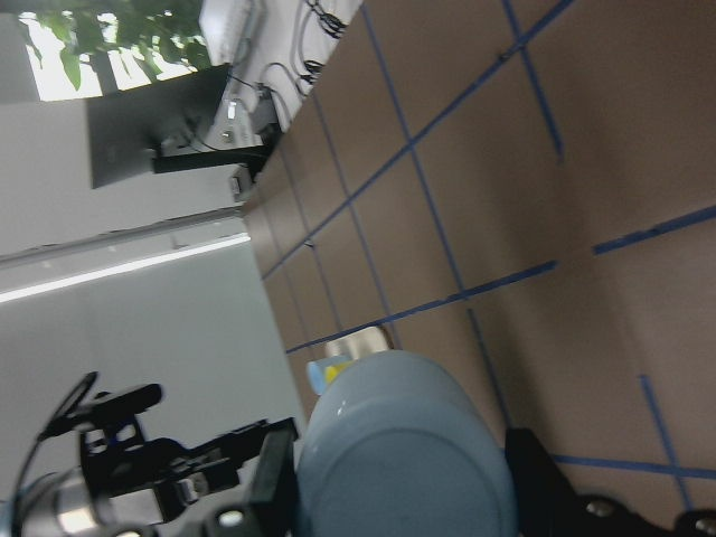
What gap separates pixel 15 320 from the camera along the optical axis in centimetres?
213.6

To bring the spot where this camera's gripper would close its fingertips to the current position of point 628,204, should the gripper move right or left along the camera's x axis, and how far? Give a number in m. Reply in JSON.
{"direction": "right", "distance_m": 0.246}

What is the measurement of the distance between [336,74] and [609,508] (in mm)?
864

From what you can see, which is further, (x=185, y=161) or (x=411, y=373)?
(x=185, y=161)

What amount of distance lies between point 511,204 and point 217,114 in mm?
1011

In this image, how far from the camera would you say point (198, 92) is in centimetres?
123.5

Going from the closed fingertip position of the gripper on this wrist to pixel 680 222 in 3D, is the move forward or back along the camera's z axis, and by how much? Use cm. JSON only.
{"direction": "forward", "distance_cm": 30.0}

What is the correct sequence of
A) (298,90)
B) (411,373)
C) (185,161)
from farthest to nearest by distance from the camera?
(185,161)
(298,90)
(411,373)

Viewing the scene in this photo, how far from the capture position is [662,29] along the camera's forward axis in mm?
428

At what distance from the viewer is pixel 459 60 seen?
0.634 metres

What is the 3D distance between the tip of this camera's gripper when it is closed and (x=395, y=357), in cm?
4.0

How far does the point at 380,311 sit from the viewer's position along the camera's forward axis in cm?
99.4

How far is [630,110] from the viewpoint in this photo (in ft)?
1.545

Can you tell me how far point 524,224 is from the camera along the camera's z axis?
2.040ft

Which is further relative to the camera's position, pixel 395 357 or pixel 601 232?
pixel 601 232

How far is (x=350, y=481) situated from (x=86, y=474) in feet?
1.241

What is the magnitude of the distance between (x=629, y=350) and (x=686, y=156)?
8.24 inches

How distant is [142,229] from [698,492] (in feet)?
4.761

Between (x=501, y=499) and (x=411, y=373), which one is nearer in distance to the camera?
(x=501, y=499)

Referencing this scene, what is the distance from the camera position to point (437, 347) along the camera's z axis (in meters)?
0.857

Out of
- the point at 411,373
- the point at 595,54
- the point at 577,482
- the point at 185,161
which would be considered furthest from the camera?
the point at 185,161

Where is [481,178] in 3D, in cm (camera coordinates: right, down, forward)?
(15.5, -11.7, 66.1)

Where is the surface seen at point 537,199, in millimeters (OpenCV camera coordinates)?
(203, -81, 593)

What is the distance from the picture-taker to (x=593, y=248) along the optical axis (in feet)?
1.796

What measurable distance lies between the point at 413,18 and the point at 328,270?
0.588m

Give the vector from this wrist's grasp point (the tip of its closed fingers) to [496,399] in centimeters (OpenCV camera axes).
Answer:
(18.8, 13.2, 60.0)

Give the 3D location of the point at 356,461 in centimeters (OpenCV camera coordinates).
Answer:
(-0.1, 5.4, 14.6)
